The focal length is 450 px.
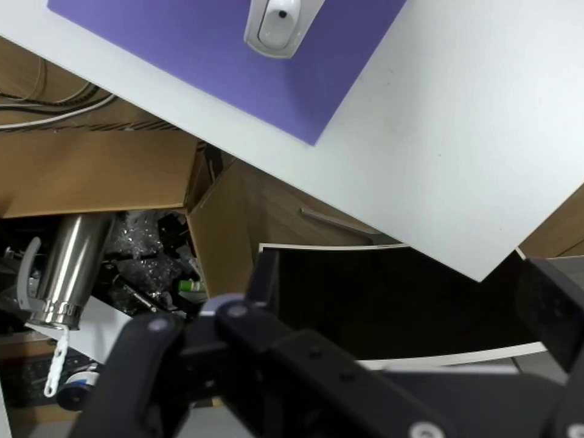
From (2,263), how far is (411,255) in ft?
3.228

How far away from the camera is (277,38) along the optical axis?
0.808ft

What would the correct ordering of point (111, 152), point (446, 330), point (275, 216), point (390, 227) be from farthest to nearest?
point (275, 216) → point (446, 330) → point (111, 152) → point (390, 227)

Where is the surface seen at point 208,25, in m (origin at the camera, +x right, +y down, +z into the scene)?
(-0.072, -0.168, 0.391)

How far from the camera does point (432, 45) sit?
0.407 metres

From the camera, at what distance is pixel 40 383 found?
0.979 metres

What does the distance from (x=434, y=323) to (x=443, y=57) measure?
798mm

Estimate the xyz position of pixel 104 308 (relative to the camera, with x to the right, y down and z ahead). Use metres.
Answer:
(-0.378, 0.182, 0.927)

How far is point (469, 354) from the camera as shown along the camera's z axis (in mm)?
985

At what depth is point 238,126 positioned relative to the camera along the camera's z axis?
17.41 inches

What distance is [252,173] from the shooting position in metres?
1.277

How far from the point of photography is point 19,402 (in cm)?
100.4

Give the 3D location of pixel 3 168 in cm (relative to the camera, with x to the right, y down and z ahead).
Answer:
(-54.0, -9.4, 87.2)

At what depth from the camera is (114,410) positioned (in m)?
0.083

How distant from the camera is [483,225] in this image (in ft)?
1.694

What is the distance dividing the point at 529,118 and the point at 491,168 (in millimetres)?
62

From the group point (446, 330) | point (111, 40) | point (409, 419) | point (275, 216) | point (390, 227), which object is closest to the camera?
point (409, 419)

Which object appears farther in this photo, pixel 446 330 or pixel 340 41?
pixel 446 330

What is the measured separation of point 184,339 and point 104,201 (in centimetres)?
72.9

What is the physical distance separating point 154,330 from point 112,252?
2.830 ft

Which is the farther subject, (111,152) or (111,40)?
(111,152)

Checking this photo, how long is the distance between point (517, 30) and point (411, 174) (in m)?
0.167

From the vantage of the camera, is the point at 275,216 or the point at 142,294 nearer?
the point at 142,294
